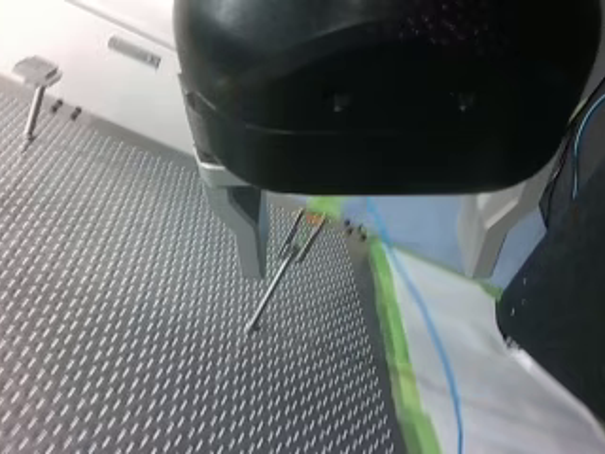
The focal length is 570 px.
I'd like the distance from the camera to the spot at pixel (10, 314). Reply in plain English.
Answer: The z-distance from the camera to the spot at pixel (10, 314) is 54.7 centimetres.
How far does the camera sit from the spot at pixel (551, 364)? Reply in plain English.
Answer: The depth of the spot at pixel (551, 364) is 98.5 centimetres.
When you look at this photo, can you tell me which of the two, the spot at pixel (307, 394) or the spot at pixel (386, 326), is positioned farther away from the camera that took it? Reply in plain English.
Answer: Of the spot at pixel (307, 394) and the spot at pixel (386, 326), the one with the larger depth is the spot at pixel (386, 326).
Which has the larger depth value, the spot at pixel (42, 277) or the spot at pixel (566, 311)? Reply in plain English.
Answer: Ranking the spot at pixel (42, 277) and the spot at pixel (566, 311) by depth, the farther comes out as the spot at pixel (566, 311).
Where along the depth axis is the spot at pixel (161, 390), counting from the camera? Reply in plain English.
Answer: The spot at pixel (161, 390) has a depth from the camera of 55.3 centimetres.
